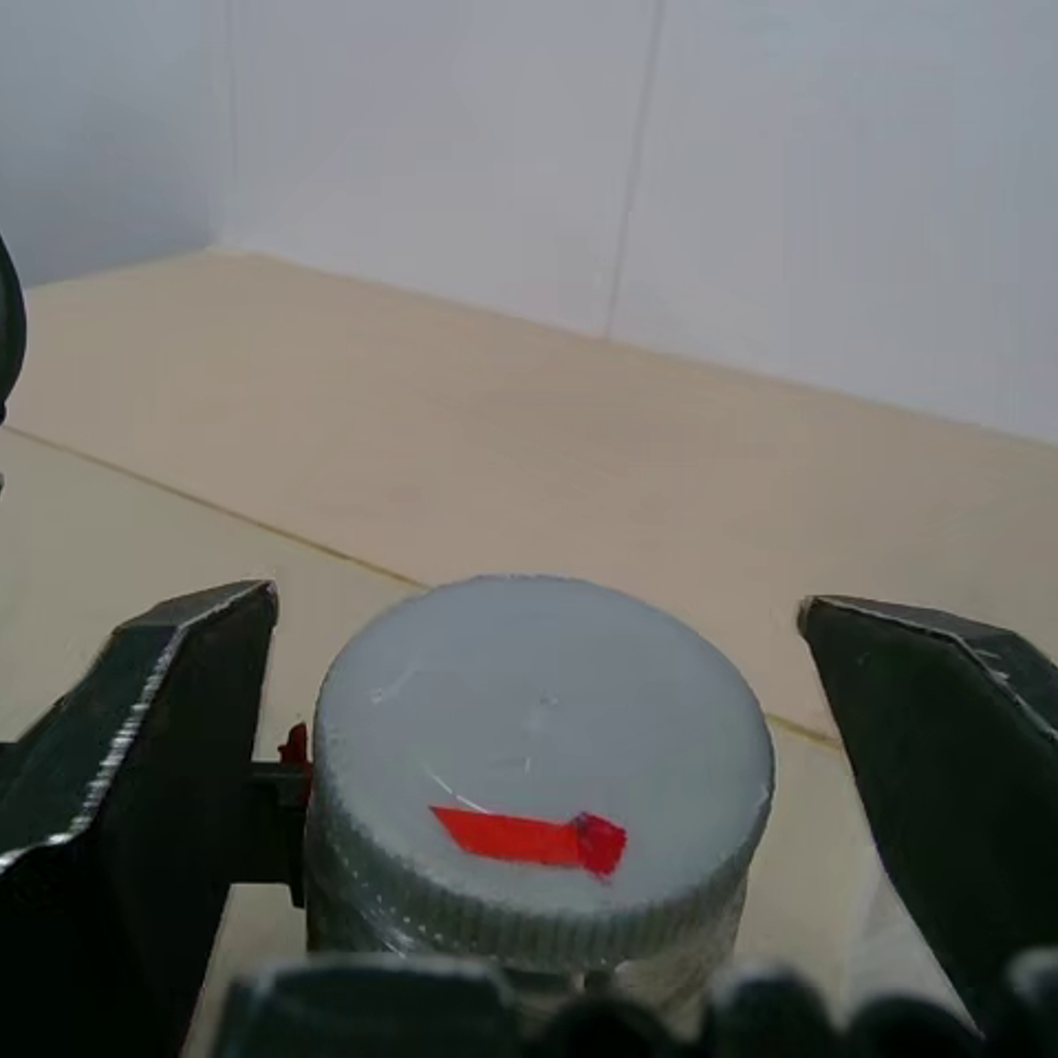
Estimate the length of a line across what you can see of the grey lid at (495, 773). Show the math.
True span ≈ 4.3 cm
Edges: (314, 741), (766, 822)
Apparent span = √((766 - 314)² + (822 - 741)²) = 459 px
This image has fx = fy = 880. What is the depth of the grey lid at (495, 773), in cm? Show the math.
Depth = focal length × true span / apparent span = 880 × 4.3 / 459 = 8.2 cm
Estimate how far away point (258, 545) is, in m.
0.373
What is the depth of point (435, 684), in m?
0.086
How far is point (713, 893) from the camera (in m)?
0.073
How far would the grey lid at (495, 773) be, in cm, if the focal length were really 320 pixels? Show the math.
Depth = focal length × true span / apparent span = 320 × 4.3 / 459 = 3.0 cm
